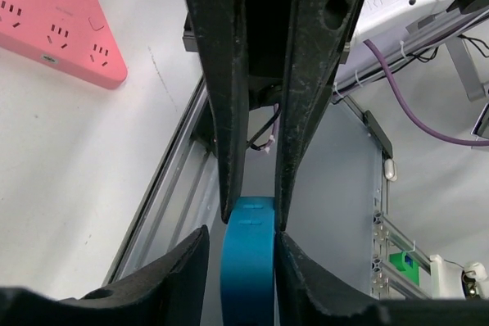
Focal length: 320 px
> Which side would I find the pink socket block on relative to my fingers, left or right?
left
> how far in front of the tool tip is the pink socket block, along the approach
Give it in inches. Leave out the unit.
10.6
